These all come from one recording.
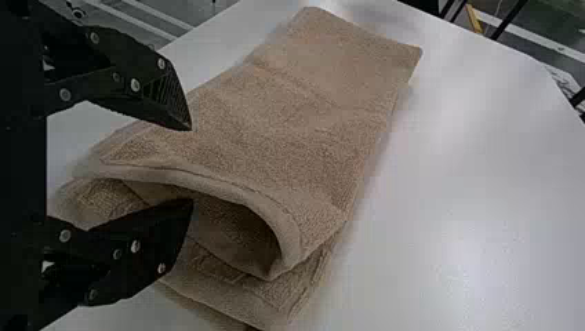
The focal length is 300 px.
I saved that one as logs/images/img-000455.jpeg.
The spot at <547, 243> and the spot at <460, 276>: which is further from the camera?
The spot at <547, 243>
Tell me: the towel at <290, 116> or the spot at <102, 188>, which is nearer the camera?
The spot at <102, 188>
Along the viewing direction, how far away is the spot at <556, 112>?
19.5 inches
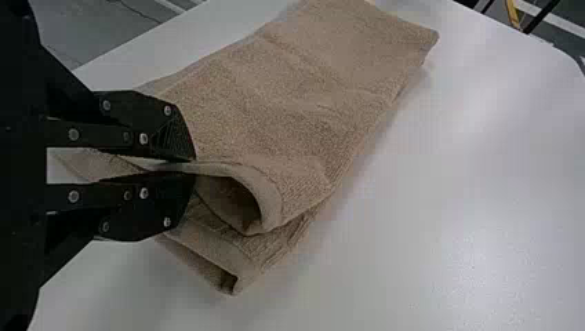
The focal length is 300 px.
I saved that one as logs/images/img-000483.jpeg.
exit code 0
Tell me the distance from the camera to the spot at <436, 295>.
8.2 inches
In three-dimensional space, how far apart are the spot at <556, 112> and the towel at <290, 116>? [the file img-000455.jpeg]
19.2 inches
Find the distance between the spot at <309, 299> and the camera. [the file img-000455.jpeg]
7.3 inches
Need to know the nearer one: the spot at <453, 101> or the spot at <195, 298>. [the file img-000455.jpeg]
The spot at <195, 298>
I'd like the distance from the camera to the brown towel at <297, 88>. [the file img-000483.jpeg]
11.3 inches
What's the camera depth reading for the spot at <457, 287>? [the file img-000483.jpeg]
8.6 inches
